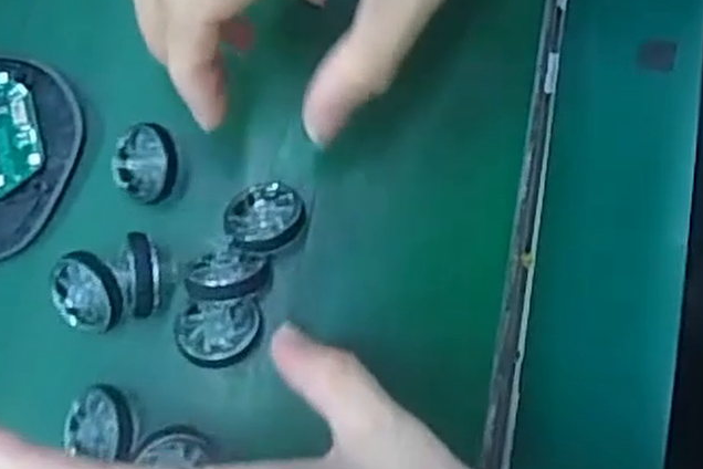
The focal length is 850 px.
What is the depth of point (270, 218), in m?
0.278
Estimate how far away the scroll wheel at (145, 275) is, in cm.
27.5
